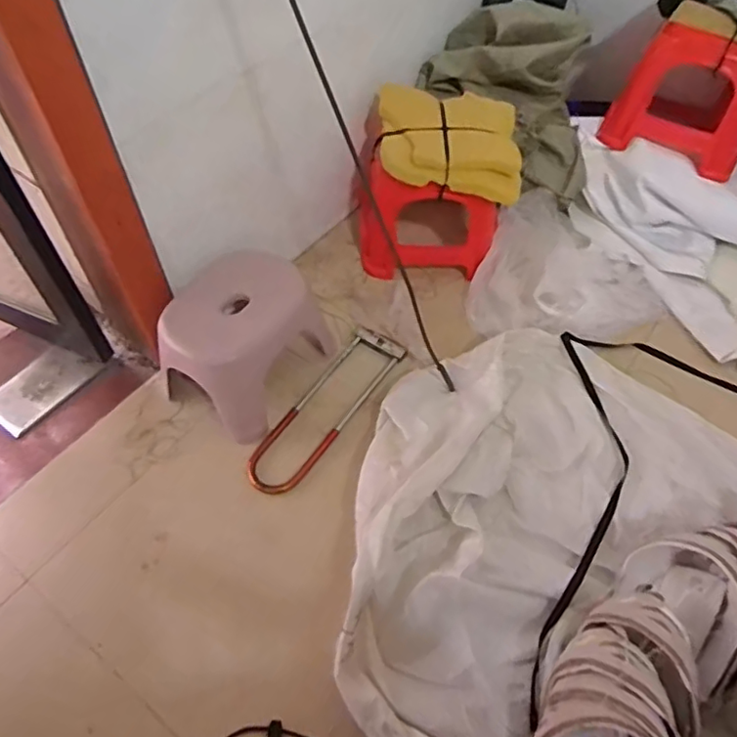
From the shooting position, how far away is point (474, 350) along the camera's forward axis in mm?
1130

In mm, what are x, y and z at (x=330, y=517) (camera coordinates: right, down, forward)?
(-62, 244, 947)

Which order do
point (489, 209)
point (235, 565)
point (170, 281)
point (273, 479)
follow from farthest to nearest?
point (489, 209) > point (170, 281) > point (273, 479) > point (235, 565)

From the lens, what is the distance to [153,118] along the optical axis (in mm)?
867

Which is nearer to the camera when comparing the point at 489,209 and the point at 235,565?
the point at 235,565

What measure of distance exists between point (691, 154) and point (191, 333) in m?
1.165

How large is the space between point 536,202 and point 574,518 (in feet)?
2.580

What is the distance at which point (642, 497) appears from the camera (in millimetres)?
974

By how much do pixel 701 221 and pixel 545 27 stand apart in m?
0.567

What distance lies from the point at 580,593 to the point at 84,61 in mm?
1028

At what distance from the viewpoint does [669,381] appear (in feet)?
3.774

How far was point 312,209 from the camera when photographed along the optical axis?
1.247 m

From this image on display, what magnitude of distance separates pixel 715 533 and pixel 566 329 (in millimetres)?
487

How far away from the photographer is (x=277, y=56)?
0.997m

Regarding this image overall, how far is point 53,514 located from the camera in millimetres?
969

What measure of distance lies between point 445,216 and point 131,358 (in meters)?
0.773

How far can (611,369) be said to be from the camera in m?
1.123

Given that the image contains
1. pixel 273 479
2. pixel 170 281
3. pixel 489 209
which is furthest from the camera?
pixel 489 209

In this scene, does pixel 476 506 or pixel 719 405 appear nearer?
pixel 476 506

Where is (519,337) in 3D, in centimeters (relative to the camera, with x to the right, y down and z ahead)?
(29.6, -6.0, 113.5)

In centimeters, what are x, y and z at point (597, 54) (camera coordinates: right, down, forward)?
(64.4, -88.3, 162.4)

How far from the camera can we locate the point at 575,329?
1.198m

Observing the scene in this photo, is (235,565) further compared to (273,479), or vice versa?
(273,479)
